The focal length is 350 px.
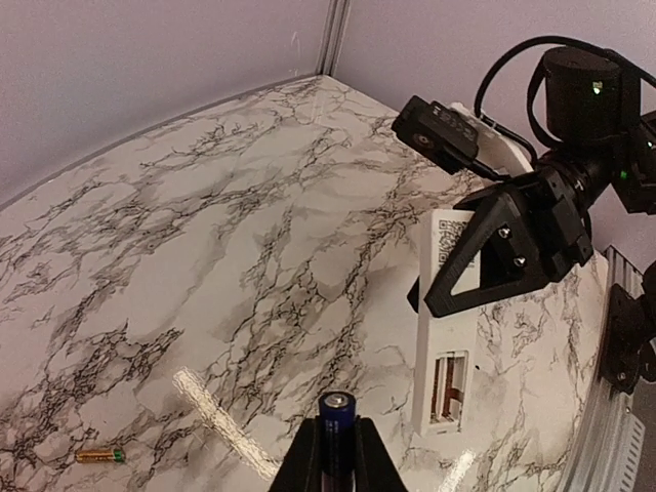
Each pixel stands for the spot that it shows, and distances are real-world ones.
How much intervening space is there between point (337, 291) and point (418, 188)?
0.748ft

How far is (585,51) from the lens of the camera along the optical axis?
0.579 feet

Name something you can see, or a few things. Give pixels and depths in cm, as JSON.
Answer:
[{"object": "marbled counter", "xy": [205, 226], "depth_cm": 37.1}, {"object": "remote control", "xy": [443, 338], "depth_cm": 19.9}, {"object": "battery", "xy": [335, 407], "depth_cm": 8.6}]

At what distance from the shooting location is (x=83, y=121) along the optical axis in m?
0.394

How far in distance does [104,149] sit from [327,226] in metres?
0.360

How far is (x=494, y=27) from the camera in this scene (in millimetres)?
475

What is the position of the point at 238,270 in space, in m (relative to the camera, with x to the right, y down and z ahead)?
(-0.098, 0.017, 0.344)

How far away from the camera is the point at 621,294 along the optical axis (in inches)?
16.87

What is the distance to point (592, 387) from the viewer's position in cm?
32.4

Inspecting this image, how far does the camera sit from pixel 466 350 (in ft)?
0.662

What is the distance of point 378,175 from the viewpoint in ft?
1.606

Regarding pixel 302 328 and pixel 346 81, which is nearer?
pixel 302 328

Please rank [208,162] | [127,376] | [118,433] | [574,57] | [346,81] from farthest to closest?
1. [346,81]
2. [208,162]
3. [127,376]
4. [118,433]
5. [574,57]

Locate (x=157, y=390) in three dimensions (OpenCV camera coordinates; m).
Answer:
(-0.149, 0.115, 0.250)

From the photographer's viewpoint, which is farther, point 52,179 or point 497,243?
point 52,179

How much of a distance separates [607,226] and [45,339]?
851mm

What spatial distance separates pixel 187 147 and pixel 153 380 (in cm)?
33.6

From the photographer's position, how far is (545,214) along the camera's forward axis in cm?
17.4
